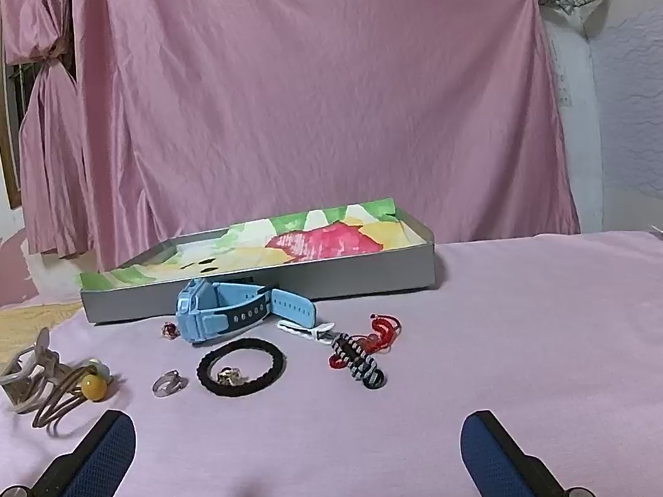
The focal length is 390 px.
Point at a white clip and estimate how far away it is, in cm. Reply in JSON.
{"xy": [321, 332], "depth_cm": 25.9}
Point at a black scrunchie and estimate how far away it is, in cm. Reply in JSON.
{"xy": [247, 344], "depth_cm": 26.3}
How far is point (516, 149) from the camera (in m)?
0.982
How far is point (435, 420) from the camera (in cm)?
17.0
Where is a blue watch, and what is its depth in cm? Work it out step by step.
Location: (209, 309)
Opposite edges: (176, 313), (300, 296)
Size in pixels = sqrt((300 - 176)^2 + (313 - 296)^2) = 125 px
Actual size: about 9.1 cm
Distance from the camera = focal length * actual size / size in pixels = 390 * 9.1 / 125 = 28.4 cm
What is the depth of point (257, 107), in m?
1.058
